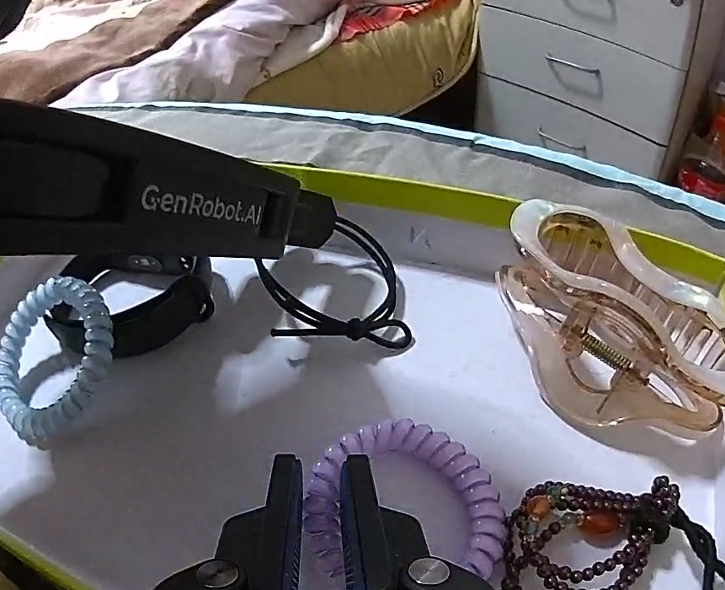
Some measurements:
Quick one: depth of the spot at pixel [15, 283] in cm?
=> 18.5 centimeters
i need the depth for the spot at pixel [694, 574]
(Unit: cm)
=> 10.9 centimeters
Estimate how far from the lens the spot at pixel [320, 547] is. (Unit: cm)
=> 11.5 centimeters
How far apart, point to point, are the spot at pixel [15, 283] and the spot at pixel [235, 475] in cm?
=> 13.5 centimeters
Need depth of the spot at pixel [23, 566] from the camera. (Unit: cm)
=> 11.3 centimeters
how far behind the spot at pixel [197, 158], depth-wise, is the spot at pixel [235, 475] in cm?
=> 5.8 centimeters
